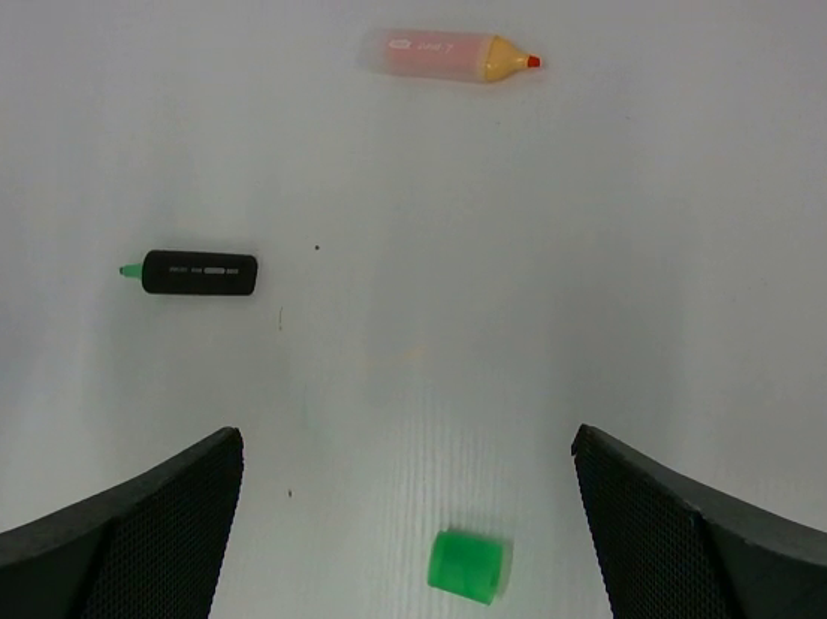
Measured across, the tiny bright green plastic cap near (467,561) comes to 3.3 cm.
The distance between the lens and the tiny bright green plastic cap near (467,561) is 26.6 cm.
